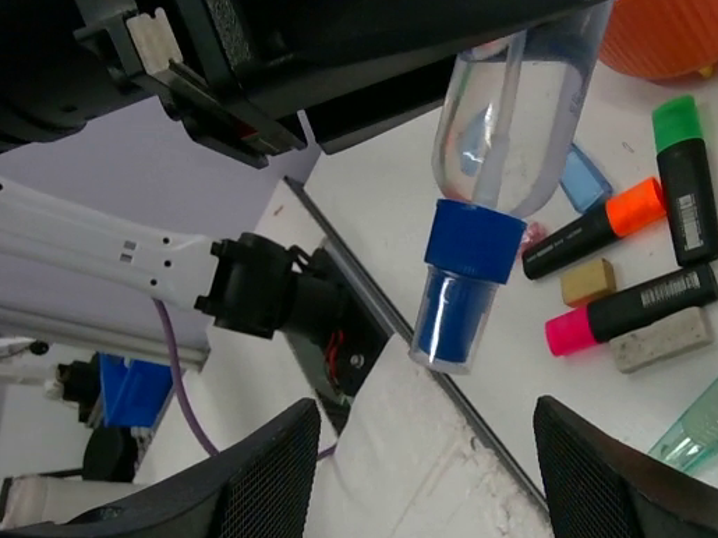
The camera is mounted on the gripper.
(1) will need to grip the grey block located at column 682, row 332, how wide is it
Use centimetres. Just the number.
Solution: 2.1
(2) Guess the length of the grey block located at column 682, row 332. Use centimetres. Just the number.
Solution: 5.5
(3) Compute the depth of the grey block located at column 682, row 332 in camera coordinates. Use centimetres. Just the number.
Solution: 29.6
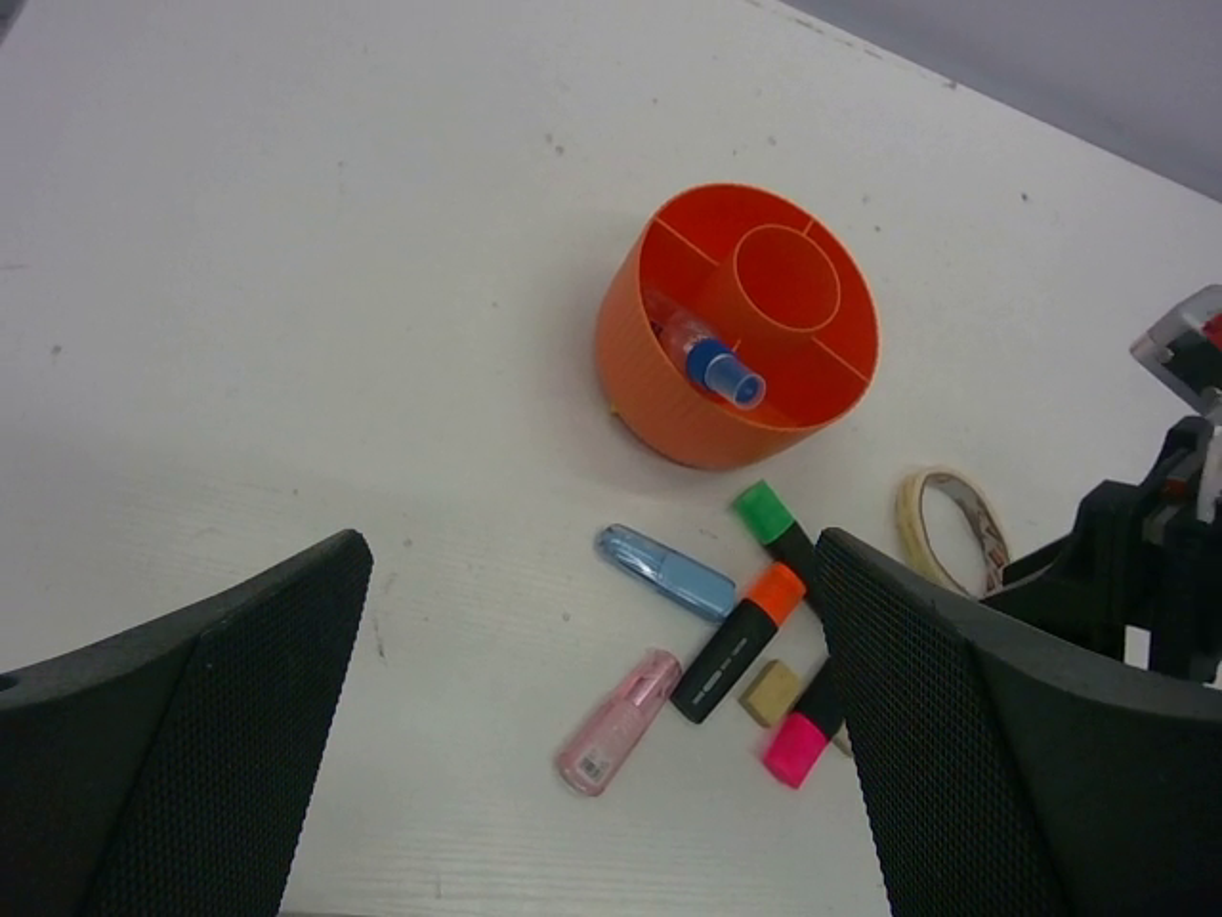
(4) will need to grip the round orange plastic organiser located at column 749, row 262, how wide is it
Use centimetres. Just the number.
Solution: 16.4
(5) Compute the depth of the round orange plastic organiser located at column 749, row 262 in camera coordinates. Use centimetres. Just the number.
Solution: 40.1
